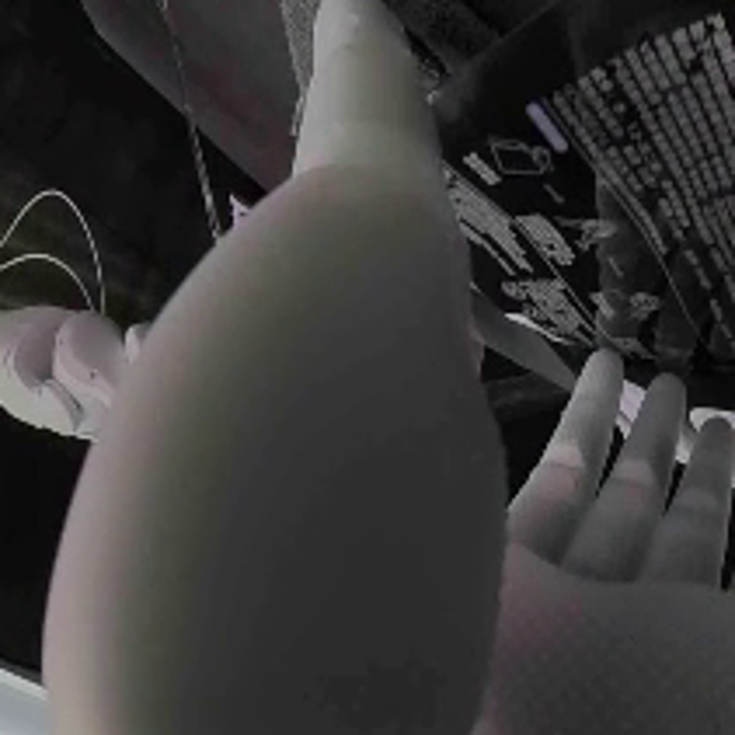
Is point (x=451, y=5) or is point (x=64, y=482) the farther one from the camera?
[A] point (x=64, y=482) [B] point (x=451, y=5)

A

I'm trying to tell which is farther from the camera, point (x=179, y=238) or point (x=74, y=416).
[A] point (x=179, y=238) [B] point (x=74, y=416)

A

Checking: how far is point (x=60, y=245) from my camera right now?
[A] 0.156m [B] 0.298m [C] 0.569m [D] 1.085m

D

